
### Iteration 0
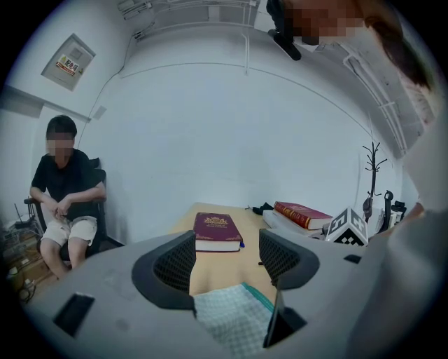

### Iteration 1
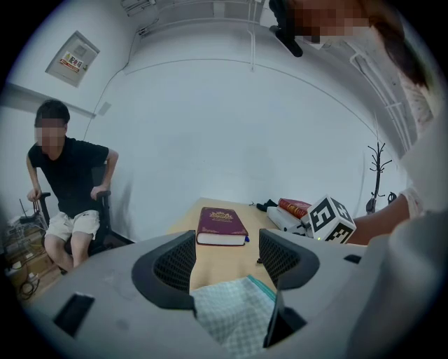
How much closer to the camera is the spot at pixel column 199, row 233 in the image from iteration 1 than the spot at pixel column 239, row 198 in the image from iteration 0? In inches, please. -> 21 inches
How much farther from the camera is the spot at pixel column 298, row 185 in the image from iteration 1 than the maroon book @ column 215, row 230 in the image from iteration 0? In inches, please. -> 18 inches
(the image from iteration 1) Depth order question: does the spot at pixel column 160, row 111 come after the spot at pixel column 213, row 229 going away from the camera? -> yep
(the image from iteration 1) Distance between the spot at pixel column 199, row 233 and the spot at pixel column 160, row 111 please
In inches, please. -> 40 inches
